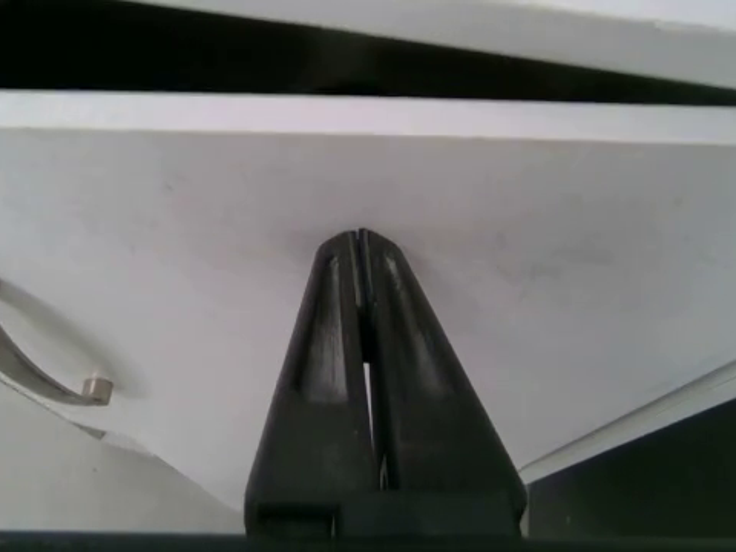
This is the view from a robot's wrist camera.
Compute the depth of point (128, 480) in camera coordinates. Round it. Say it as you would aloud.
seventy-nine centimetres
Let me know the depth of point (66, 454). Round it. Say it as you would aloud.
seventy-eight centimetres
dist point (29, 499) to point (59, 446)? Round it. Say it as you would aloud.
eight centimetres
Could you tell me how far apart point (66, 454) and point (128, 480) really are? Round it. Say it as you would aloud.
eleven centimetres
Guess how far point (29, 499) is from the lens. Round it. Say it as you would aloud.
seventy-five centimetres
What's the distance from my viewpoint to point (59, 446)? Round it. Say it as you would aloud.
seventy-eight centimetres
